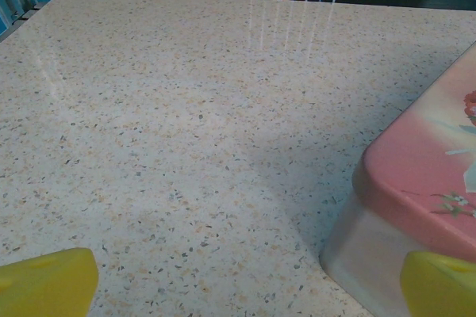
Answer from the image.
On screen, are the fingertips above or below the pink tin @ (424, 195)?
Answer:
The fingertips appear below the pink tin @ (424, 195) in the photo.
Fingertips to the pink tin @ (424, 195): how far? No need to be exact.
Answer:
Estimated at 6 centimeters.
